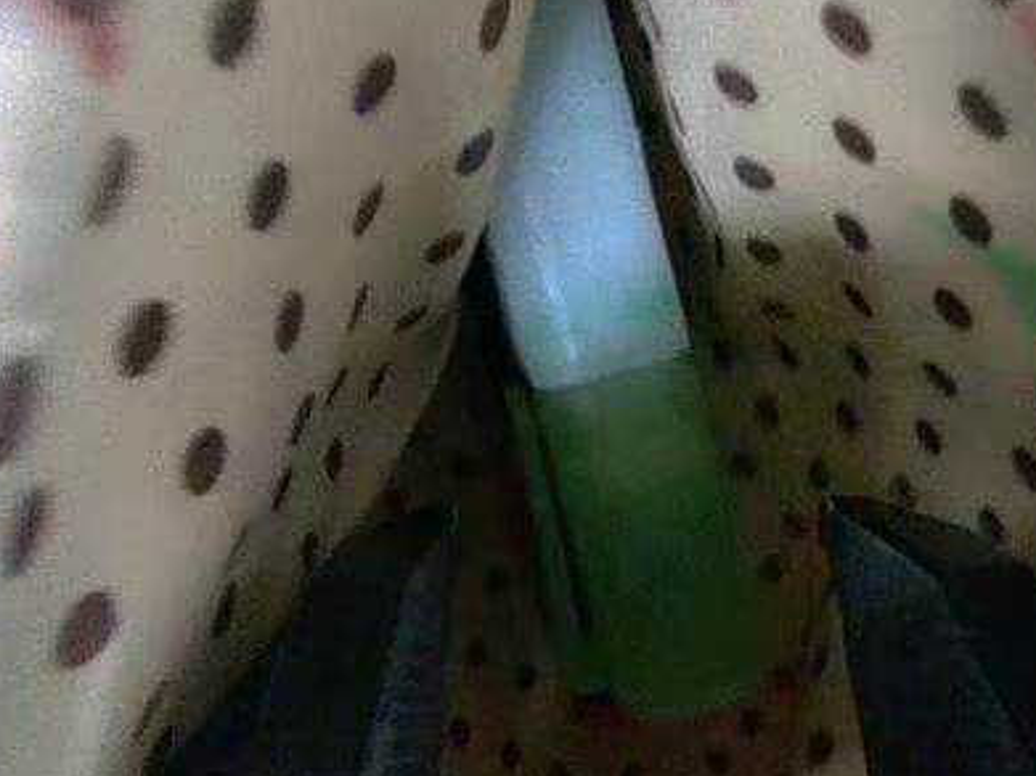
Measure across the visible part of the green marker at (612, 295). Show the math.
Real span ≈ 2.0 cm
Opposite edges: (503, 321), (679, 280)
Span in the image = sqrt((679 - 503)^2 + (321 - 280)^2) = 181 px
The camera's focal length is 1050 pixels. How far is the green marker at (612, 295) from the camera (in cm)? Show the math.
Distance = focal length * real span / span in the image = 1050 * 2.0 / 181 = 11.6 cm
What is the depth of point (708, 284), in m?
0.126
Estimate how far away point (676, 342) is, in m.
0.119
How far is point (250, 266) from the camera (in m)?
0.064
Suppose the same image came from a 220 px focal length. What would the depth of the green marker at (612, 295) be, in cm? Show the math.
Distance = focal length * real span / span in the image = 220 * 2.0 / 181 = 2.4 cm
